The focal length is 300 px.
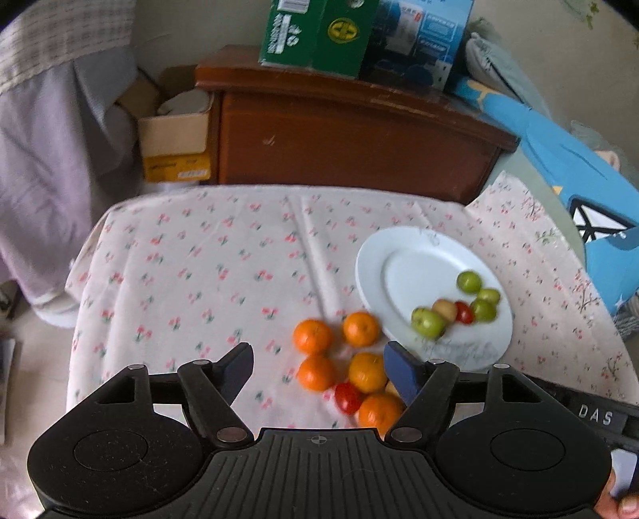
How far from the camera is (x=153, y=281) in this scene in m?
0.254

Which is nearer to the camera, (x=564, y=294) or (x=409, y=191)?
(x=564, y=294)

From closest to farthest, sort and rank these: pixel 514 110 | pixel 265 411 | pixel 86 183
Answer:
pixel 265 411 < pixel 86 183 < pixel 514 110

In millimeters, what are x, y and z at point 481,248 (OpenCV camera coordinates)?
(250, -43, 414)

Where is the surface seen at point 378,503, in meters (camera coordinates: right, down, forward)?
(0.010, 0.040, 0.041)

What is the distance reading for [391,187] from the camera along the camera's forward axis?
438 mm

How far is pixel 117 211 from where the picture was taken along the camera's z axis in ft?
1.005

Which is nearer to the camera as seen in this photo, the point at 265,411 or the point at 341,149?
the point at 265,411

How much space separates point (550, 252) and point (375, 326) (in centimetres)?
31.4

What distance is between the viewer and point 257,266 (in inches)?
11.72

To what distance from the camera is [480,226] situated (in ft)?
1.490

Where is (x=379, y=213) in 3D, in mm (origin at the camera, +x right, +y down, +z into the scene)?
(82, -87, 404)

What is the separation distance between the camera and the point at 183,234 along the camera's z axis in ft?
0.997

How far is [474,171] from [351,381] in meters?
0.411

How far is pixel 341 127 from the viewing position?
34.7 centimetres

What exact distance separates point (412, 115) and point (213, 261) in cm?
30.1

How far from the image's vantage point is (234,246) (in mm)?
308

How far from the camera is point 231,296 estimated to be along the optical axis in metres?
0.267

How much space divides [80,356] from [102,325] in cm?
3.7

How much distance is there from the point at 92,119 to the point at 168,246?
268 mm

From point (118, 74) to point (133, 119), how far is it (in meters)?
0.097

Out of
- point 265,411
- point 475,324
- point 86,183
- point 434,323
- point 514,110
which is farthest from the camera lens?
point 514,110

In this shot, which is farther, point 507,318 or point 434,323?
point 507,318
